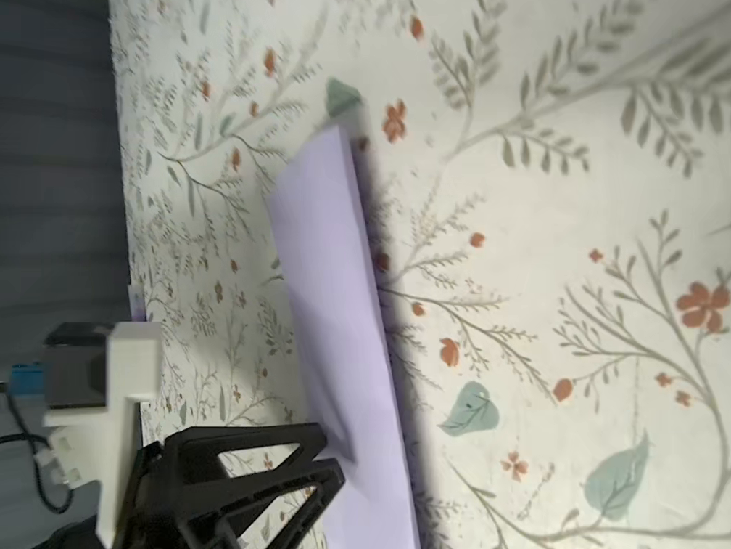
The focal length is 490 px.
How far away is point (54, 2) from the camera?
60.7 centimetres

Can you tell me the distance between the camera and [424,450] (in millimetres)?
224

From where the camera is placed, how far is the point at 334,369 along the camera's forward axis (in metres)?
0.274

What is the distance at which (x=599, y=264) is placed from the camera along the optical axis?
0.157 meters

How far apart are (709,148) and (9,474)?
2.522ft

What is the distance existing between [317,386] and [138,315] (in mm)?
373

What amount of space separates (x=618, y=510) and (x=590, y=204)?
0.094 m

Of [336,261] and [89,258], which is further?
[89,258]

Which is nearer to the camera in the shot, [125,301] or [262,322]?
[262,322]

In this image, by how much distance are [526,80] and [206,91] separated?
0.296 metres

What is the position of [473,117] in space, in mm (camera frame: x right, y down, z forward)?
(42, -56, 193)

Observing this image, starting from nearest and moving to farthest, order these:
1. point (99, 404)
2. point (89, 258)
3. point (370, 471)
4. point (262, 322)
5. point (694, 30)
point (694, 30) → point (99, 404) → point (370, 471) → point (262, 322) → point (89, 258)

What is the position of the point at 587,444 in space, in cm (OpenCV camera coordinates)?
(7.5, 5.4, 16.2)

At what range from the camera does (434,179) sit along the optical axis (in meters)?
0.210

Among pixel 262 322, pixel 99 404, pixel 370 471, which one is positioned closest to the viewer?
pixel 99 404

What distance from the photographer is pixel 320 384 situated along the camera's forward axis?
286mm

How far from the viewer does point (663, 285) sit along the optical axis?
14.2 cm

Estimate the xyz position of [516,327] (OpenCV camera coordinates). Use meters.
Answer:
(0.057, 0.019, 0.182)

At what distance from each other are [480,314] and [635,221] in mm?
66

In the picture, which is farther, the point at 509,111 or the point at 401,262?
the point at 401,262

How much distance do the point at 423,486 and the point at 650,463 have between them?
0.107 m

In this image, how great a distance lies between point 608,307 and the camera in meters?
0.155

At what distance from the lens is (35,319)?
614 millimetres
